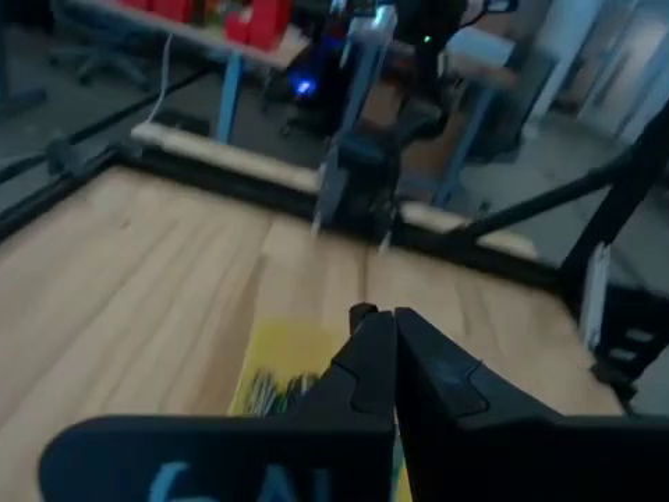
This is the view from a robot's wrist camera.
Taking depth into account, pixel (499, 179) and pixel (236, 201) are 3.06 meters apart.
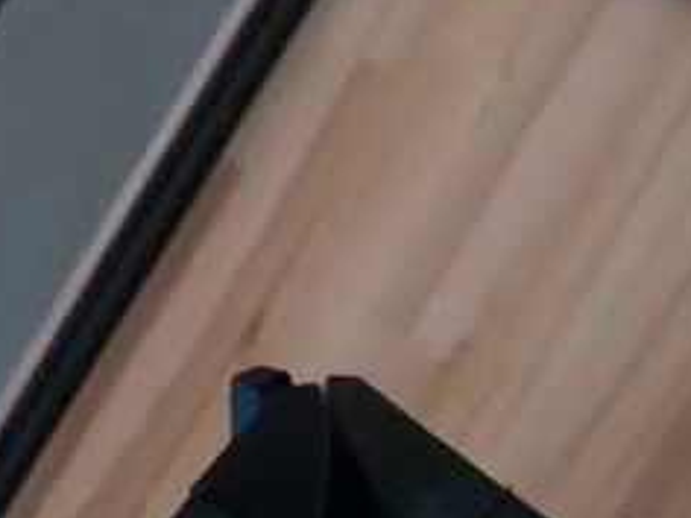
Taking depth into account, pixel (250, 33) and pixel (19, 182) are 1.16 meters apart.
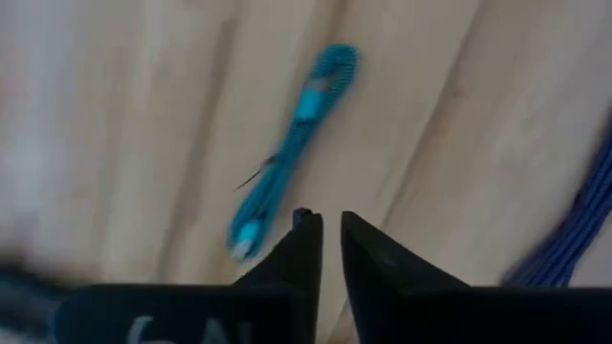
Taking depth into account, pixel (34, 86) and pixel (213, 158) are 0.14 meters apart.
